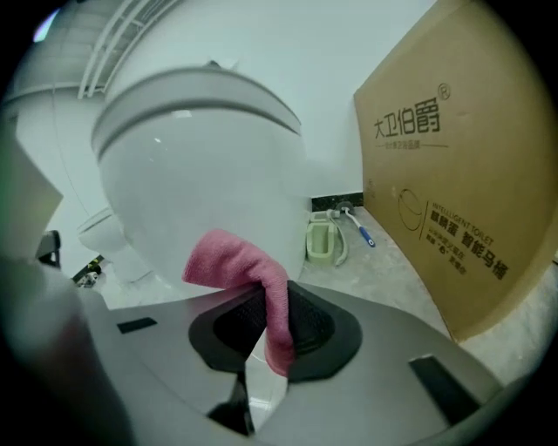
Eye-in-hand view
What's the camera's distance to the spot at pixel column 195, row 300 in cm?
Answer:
It's about 6.2 cm away.
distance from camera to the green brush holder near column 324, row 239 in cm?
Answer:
That's 47.2 cm.
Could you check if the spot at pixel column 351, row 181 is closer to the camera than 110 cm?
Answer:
yep
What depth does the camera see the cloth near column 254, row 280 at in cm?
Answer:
That's 9.5 cm.
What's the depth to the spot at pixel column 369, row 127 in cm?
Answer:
45.5 cm, roughly.
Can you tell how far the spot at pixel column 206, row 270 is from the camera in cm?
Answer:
The depth is 9.1 cm.
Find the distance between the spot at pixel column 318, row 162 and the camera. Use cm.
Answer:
Its depth is about 70.4 cm.
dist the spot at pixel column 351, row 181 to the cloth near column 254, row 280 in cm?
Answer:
About 81.2 cm.
